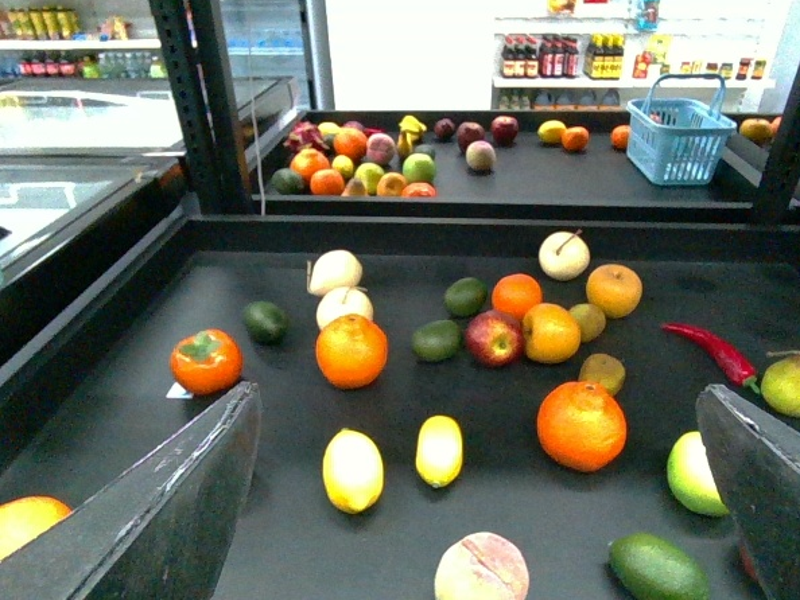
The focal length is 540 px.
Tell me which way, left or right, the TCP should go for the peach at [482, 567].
right
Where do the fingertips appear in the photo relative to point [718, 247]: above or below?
Below.
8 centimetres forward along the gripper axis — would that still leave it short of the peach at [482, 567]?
Yep.
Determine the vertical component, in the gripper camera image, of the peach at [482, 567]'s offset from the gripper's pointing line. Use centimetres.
37.0 down
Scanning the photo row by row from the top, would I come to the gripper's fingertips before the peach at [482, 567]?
Yep.
